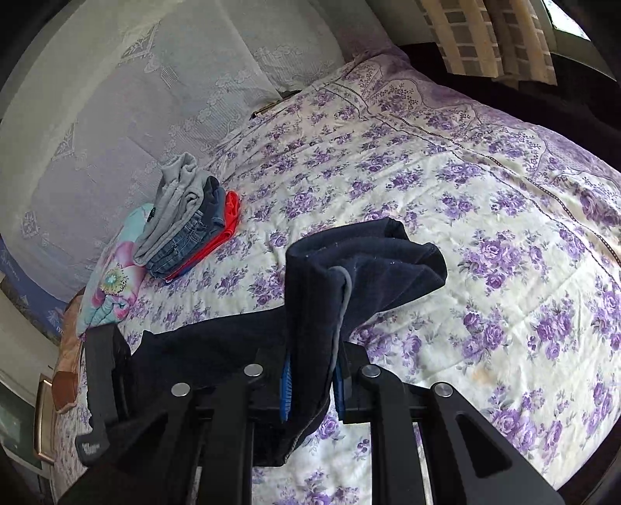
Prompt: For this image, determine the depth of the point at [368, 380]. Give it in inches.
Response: 2.9

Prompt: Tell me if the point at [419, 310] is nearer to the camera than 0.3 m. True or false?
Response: true

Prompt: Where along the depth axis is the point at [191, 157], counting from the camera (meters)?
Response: 0.431

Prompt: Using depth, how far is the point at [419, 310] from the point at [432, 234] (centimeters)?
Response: 9.3

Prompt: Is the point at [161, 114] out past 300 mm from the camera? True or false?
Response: true

